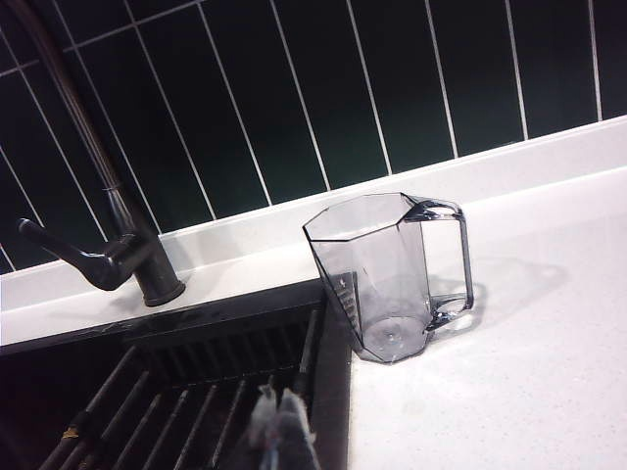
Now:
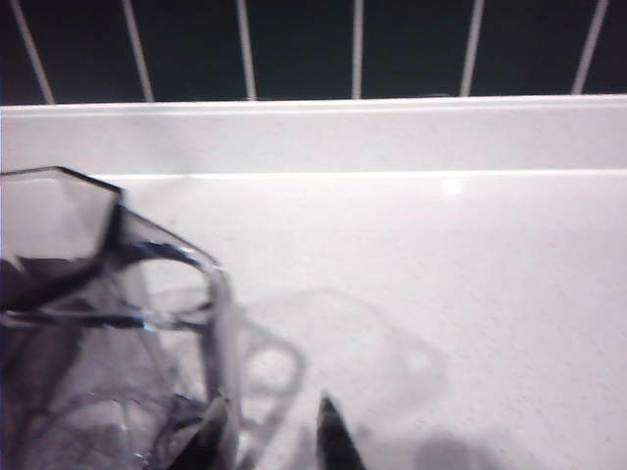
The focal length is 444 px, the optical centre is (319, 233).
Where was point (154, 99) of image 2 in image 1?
[331, 188]
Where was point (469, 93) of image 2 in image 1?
[528, 137]
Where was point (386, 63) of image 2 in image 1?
[471, 132]
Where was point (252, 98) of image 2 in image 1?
[390, 173]
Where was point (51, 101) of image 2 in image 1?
[270, 204]
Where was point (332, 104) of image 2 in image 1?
[442, 164]
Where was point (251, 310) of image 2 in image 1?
[440, 275]
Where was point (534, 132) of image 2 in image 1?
[580, 150]
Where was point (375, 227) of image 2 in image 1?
[494, 226]
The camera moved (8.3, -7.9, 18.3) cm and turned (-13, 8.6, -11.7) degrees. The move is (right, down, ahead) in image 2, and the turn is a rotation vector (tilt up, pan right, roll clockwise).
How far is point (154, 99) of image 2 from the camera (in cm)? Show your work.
Same point in image 1: (331, 188)
Lens distortion: small
Without the rotation = (331, 188) rotated by (13, -8.6, 11.7) degrees = (283, 79)
Disparity in x = 283 - 154 = 129 px
Pixels from centre = 283 - 319 = -36 px
Depth = (focal length · move right - pixels from centre · move ahead) / disparity = (444 · 8.3 - (-36) · 18.3) / 129 = (3685.2 - (-658.8)) / 129 = 4344 / 129 = 33.7 cm
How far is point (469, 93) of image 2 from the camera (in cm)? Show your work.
Same point in image 1: (528, 137)
Lens distortion: small
Without the rotation = (528, 137) rotated by (13, -8.6, 11.7) degrees = (487, 74)
Disparity in y = 74 - 93 = -19 px
Pixels from centre = 74 - 233 = -159 px
Depth = (focal length · move down - pixels from centre · move ahead) / disparity = (444 · (-7.9) - (-159) · 18.3) / (-19) = (-3507.6 - (-2909.7)) / (-19) = -597.9 / (-19) = 31.5 cm
